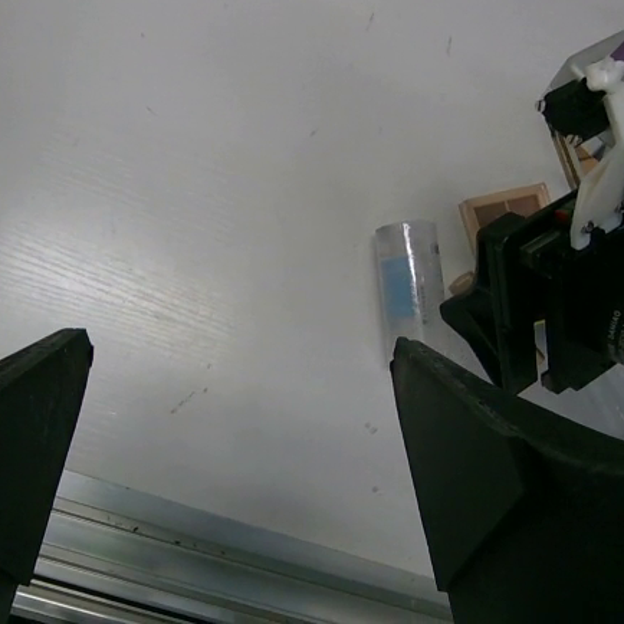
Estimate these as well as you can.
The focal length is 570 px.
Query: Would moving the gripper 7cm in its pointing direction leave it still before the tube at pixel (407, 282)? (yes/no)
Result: yes
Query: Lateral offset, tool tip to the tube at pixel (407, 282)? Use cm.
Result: right 10.0cm
